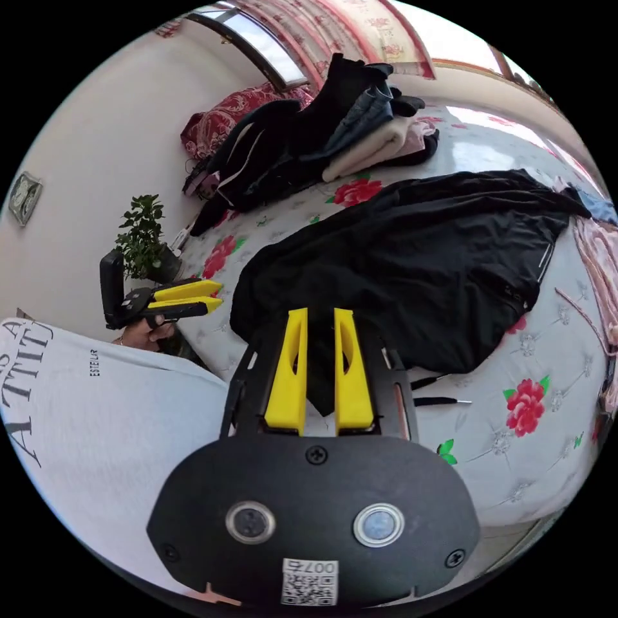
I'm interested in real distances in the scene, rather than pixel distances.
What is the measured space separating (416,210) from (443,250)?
96 millimetres

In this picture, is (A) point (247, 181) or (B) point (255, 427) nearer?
(B) point (255, 427)

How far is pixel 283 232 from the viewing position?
1.617 feet

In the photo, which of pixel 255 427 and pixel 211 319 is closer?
pixel 255 427

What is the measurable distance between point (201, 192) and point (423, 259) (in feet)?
4.574

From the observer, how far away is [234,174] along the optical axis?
1.563 ft

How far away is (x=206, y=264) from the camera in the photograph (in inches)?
26.80

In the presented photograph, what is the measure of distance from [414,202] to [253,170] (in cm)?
52.5

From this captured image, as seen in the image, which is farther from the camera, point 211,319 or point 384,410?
point 211,319

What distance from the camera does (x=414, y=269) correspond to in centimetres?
25.5

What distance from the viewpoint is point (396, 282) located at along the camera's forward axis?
26.7 centimetres

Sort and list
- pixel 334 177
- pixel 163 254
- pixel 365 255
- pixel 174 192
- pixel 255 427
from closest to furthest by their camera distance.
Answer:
pixel 255 427
pixel 365 255
pixel 334 177
pixel 163 254
pixel 174 192

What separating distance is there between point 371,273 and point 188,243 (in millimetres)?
1248

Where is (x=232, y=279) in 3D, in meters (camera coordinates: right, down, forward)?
(-0.240, -0.109, 0.521)

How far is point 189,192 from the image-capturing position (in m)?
0.933

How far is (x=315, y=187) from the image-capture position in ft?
1.707

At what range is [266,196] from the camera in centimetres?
57.7

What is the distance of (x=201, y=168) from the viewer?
0.816 m

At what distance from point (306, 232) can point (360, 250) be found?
139 mm

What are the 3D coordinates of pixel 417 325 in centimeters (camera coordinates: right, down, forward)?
(15.2, 1.5, 22.8)

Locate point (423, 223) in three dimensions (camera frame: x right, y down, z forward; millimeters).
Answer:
(216, -173, 277)

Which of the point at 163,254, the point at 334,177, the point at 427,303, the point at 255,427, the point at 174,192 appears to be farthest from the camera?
the point at 174,192

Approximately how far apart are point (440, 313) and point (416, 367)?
8.6 cm
